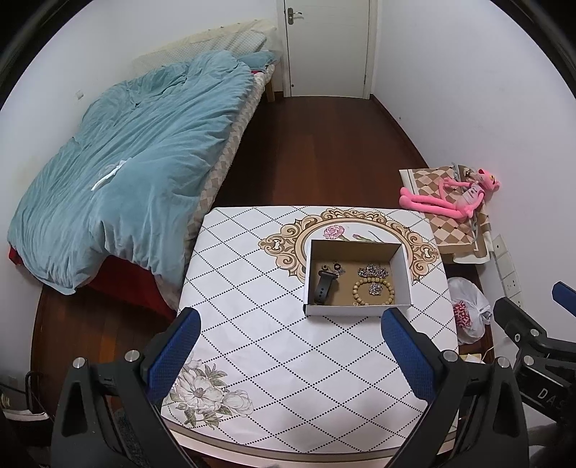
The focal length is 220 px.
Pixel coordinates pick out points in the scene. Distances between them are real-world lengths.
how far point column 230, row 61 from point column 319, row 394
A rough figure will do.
approx. 67 inches

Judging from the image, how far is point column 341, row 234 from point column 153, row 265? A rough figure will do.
approx. 16 inches

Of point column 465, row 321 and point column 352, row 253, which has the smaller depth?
point column 352, row 253

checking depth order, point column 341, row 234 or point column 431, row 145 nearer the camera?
point column 341, row 234

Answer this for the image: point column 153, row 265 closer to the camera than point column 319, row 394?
no

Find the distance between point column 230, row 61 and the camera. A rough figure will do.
approx. 41 inches

